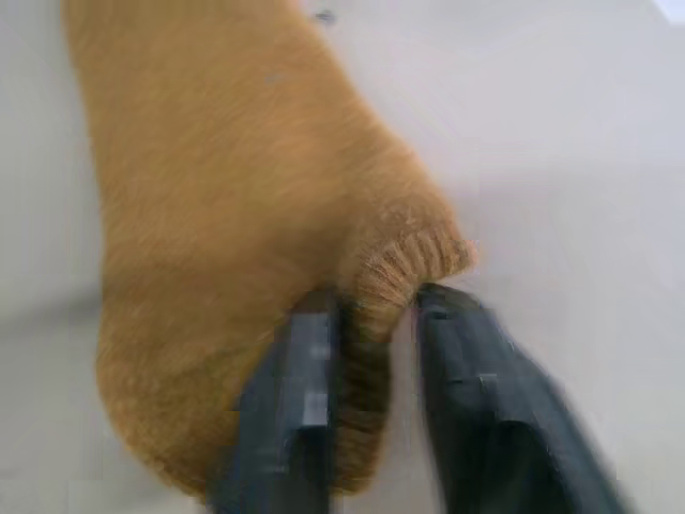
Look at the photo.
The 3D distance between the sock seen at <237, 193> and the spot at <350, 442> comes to 6.4 cm.
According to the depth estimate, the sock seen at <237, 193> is 10.6 cm from the camera.
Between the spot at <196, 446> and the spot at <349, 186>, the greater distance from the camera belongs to the spot at <349, 186>.
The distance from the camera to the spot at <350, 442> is 8.3 cm.
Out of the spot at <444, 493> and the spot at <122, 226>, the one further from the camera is the spot at <122, 226>.
